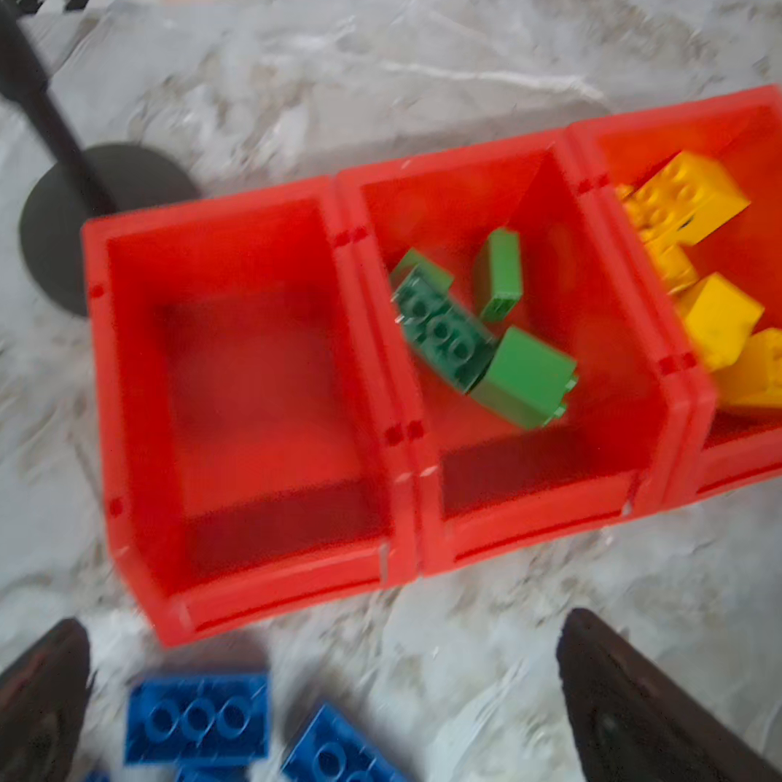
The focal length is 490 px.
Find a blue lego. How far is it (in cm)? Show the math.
Position in the image: (197, 719)
Opposite edges: (127, 722), (269, 719)
Size in the image = √((269 - 127)² + (722 - 719)²) = 142 px
Real size ≈ 6.3 cm
Depth = focal length × real size / size in the image = 490 × 6.3 / 142 = 21.7 cm
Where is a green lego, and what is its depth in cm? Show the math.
Position in the image: (528, 379)
Opposite edges: (491, 362), (563, 401)
Size in the image = √((563 - 491)² + (401 - 362)²) = 82 px
Real size ≈ 4.0 cm
Depth = focal length × real size / size in the image = 490 × 4.0 / 82 = 23.9 cm
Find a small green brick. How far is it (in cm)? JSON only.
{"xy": [498, 288], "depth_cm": 26.8}
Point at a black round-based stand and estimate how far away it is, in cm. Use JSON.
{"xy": [143, 178], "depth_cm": 30.9}
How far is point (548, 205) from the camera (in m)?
0.256
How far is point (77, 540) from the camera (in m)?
0.261
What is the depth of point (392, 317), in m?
0.213
